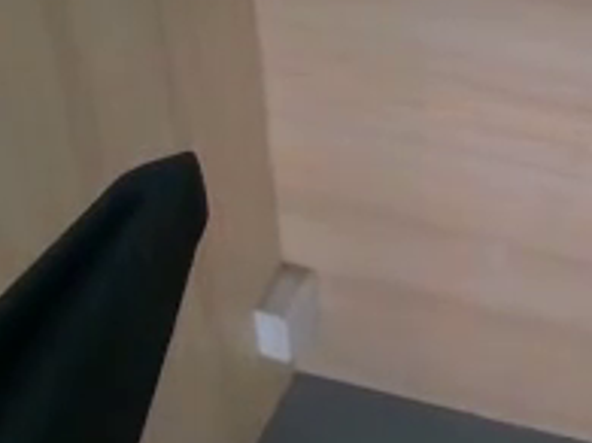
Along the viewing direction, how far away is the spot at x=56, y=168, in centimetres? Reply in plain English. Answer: Seen from the camera, the spot at x=56, y=168 lies at a depth of 77.7 cm.
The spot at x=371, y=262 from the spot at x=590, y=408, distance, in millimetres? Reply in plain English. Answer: Straight-line distance, the spot at x=371, y=262 to the spot at x=590, y=408: 316 mm.
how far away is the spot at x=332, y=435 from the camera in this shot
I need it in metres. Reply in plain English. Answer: The estimated depth of the spot at x=332, y=435 from the camera is 1.203 m.
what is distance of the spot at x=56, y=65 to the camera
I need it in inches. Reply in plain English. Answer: From where the picture was taken, the spot at x=56, y=65 is about 29.0 in away.
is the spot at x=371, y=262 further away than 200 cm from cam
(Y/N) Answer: N.
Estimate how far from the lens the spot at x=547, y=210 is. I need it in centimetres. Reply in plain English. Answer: The spot at x=547, y=210 sits 95.0 cm from the camera.
